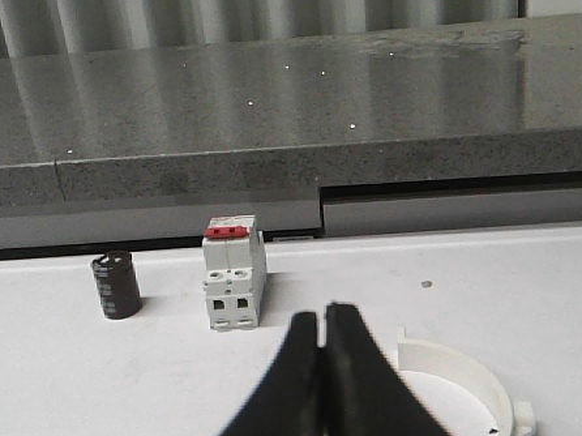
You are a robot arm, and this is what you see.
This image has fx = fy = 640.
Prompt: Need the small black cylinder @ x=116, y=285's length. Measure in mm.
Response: 54 mm.

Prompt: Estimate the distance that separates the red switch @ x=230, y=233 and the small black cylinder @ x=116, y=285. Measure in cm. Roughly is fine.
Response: 10 cm.

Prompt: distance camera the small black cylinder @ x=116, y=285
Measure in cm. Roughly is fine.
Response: 50 cm.

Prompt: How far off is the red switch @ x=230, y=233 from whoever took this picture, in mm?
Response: 474 mm.

